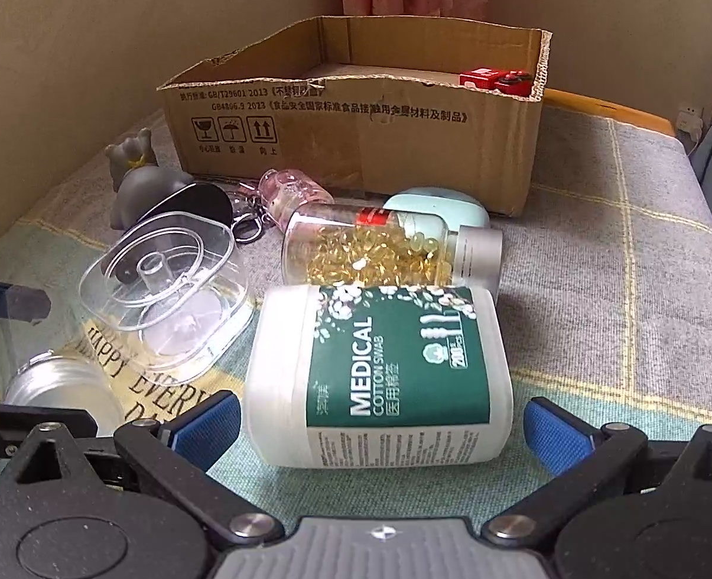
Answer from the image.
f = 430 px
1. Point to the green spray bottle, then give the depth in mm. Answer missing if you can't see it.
missing
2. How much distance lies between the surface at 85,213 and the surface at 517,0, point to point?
About 1310 millimetres apart.
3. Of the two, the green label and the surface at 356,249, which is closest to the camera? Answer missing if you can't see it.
Should be the green label.
